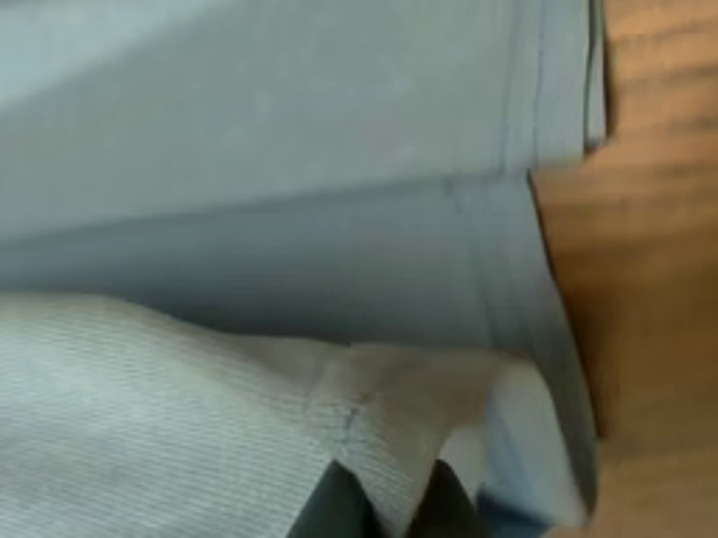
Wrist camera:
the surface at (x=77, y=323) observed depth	18.3 centimetres
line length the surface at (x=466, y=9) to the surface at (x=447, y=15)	0.4 centimetres
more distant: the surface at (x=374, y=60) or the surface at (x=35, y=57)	the surface at (x=35, y=57)
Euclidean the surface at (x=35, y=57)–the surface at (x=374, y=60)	8.8 centimetres
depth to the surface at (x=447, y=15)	18.1 centimetres
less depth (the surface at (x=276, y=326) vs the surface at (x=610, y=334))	the surface at (x=610, y=334)
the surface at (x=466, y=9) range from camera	17.9 centimetres
